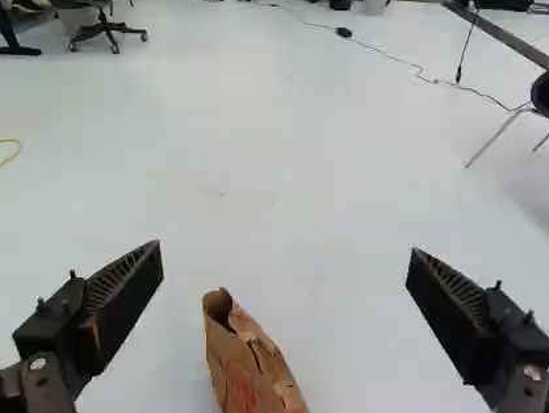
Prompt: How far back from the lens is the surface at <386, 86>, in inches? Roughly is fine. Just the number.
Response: 90

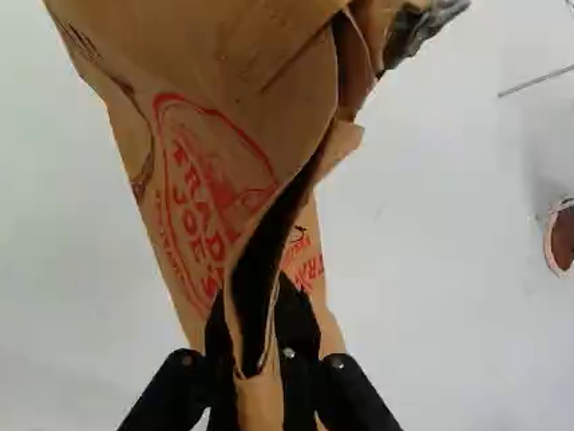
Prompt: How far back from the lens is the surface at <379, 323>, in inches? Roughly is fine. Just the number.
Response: 37

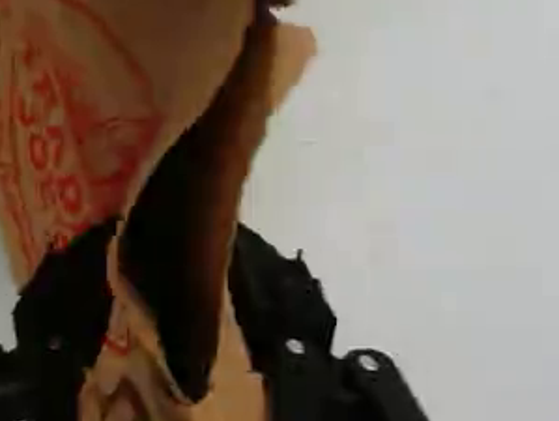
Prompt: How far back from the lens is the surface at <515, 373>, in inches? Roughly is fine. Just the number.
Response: 23

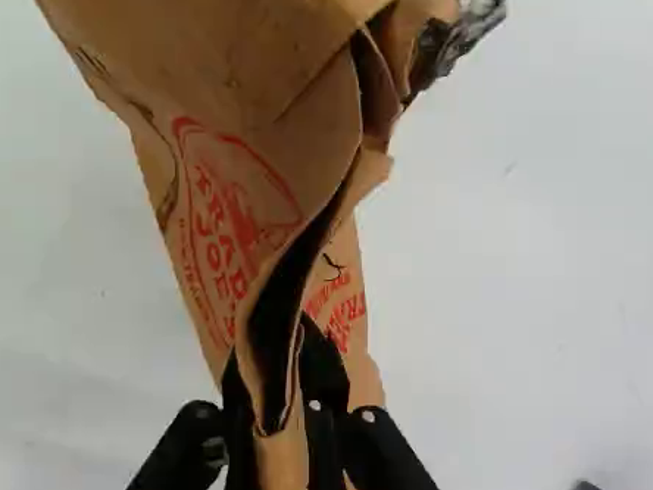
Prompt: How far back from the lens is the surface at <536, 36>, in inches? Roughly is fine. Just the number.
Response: 34

